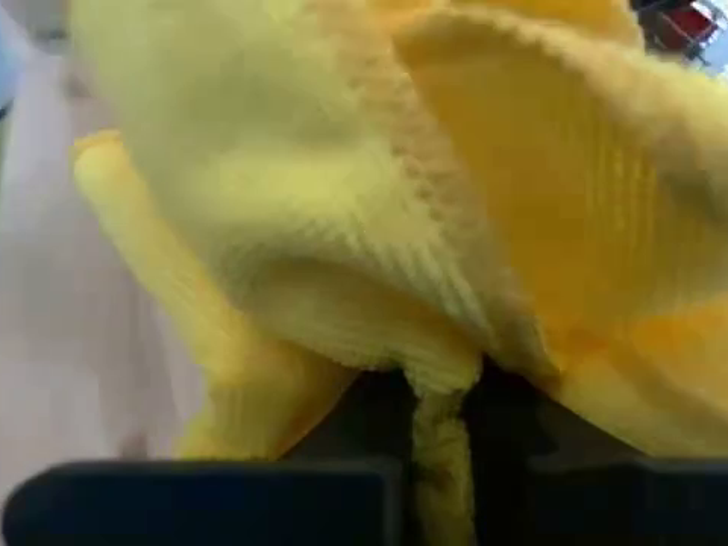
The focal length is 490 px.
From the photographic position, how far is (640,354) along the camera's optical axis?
81 millimetres

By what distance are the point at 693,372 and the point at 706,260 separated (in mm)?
20

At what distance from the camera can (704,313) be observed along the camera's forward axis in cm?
8.4

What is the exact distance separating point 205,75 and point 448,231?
0.04 metres

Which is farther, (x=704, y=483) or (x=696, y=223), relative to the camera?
(x=696, y=223)

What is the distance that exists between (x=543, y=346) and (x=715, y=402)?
0.102 feet

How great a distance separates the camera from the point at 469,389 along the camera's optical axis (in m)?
0.08

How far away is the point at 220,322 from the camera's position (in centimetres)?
8.8

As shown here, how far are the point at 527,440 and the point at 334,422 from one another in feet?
0.08

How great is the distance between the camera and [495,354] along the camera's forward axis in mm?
77

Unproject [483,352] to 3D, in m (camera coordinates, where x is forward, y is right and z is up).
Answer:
(0.079, 0.019, -0.013)

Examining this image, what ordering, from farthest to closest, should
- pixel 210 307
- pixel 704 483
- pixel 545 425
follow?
pixel 210 307 → pixel 545 425 → pixel 704 483

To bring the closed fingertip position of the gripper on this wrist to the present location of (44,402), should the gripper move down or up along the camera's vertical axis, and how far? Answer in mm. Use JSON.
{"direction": "down", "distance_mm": 47}

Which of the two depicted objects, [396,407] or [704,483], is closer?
[704,483]

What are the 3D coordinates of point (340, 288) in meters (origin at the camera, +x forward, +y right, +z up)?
(0.076, -0.004, -0.002)

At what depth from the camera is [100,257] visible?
12.65 inches

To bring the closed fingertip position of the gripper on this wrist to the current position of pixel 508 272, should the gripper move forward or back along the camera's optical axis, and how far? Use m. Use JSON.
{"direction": "back", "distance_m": 0.036}

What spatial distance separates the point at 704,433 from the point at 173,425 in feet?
0.88

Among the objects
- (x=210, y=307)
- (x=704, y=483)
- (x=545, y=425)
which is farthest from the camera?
(x=210, y=307)

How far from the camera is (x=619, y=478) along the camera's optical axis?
0.04 m

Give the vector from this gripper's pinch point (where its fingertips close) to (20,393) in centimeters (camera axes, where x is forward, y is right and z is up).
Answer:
(14.2, -18.6, -4.1)

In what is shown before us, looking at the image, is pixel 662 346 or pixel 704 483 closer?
pixel 704 483

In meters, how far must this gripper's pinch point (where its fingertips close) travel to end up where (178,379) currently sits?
0.23

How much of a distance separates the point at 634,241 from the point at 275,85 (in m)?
0.06

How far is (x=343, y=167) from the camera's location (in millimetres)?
72

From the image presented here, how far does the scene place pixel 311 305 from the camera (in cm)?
7.8

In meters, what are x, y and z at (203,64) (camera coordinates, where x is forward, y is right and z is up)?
(0.075, -0.024, 0.031)
